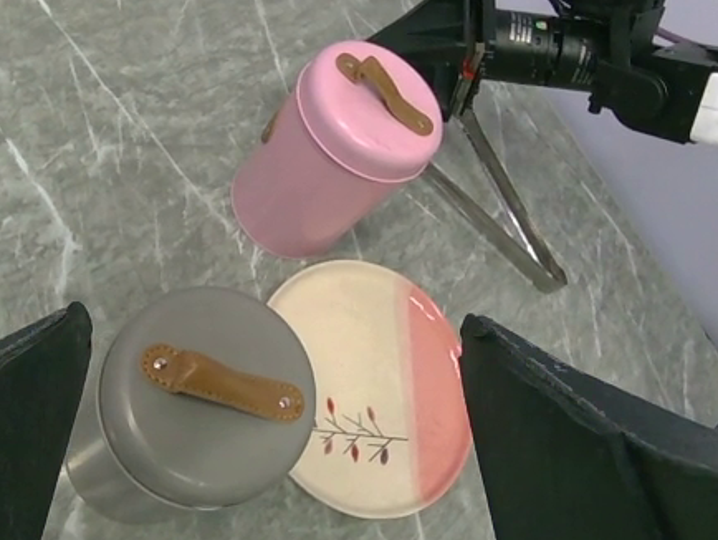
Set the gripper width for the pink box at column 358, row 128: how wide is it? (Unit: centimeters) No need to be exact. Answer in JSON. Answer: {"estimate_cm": 10}
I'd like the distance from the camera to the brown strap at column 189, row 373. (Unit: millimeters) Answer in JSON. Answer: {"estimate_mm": 292}
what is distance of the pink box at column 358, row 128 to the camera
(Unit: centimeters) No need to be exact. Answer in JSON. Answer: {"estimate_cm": 42}
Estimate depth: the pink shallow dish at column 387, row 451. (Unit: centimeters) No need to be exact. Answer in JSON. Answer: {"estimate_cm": 51}
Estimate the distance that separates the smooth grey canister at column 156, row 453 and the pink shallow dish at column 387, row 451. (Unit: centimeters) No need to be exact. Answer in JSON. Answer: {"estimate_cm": 27}
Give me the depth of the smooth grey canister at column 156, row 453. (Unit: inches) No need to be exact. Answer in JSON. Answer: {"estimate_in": 11}
